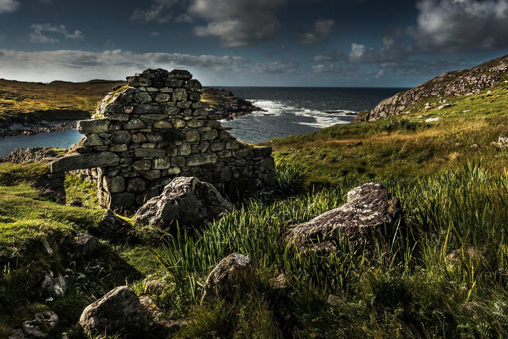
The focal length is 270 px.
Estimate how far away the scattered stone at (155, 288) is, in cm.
391.2
